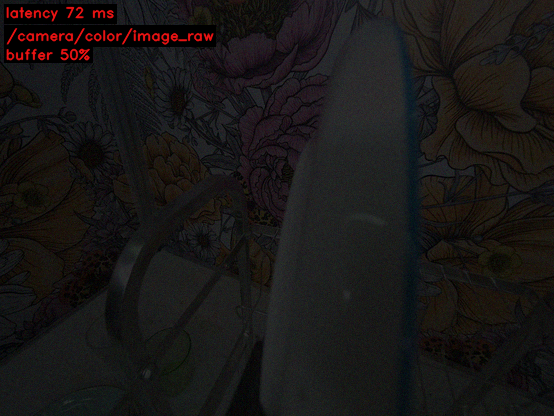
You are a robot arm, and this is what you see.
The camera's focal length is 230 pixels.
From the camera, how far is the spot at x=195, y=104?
21.5 in
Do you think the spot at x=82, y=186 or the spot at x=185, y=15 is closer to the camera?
the spot at x=185, y=15
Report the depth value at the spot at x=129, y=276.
5.4 in
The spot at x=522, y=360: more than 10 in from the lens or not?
yes
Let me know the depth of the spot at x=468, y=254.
16.1 in
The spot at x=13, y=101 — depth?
18.0 in
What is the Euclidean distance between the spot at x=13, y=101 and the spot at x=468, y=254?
34.6 in
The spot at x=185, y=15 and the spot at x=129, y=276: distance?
20.6 in
